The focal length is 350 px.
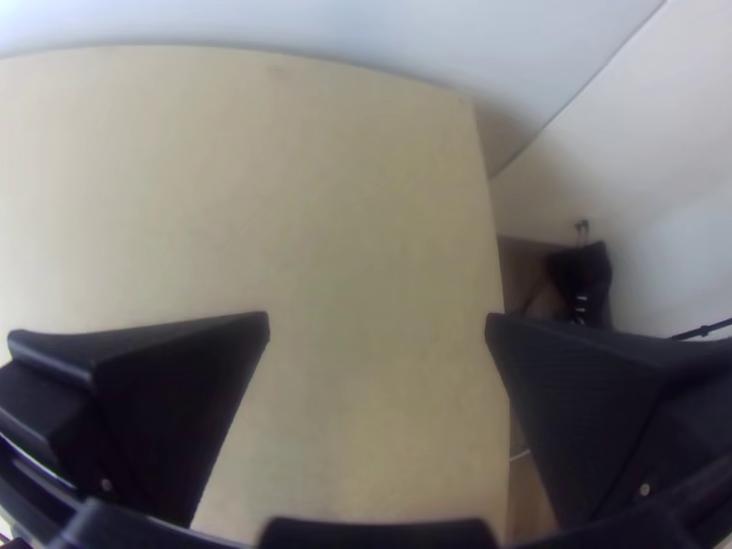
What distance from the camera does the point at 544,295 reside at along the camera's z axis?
4.739 feet

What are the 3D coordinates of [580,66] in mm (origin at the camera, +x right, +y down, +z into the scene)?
(433, -407, 512)

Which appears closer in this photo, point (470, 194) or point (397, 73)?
point (470, 194)

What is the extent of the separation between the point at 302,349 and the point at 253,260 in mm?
101

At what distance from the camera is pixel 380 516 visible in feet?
0.985

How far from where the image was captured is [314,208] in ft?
1.231

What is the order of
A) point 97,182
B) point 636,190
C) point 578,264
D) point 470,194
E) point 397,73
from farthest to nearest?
point 578,264
point 636,190
point 397,73
point 470,194
point 97,182

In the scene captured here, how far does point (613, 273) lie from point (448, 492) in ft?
5.105

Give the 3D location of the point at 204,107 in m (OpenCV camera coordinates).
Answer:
(-0.208, -0.205, 0.372)

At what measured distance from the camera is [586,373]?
0.059 meters

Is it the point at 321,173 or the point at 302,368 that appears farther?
the point at 321,173

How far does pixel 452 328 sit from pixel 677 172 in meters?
1.076

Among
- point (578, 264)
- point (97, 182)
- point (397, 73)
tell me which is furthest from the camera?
point (578, 264)

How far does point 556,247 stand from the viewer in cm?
143.8

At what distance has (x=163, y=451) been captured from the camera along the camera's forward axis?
2.24 inches

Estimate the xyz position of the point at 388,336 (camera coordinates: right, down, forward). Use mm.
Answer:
(23, 64, 358)

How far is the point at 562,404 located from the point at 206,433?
0.084 meters

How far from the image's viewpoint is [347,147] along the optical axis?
0.407 m

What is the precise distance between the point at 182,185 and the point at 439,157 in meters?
0.325

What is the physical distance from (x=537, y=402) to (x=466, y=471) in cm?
32.8

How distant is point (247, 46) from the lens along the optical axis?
20.19 inches

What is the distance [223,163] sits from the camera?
0.361 meters
